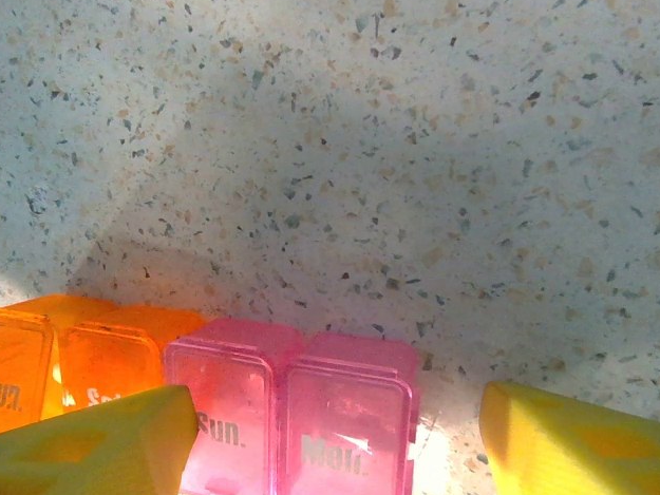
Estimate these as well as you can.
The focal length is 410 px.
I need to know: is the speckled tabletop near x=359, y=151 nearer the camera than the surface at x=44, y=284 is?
Yes
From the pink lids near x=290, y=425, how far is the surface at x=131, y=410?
32 millimetres
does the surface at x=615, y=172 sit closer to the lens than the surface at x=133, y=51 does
Yes
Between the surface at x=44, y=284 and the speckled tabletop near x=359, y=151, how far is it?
108 millimetres
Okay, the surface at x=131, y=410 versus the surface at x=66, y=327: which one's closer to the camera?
The surface at x=131, y=410
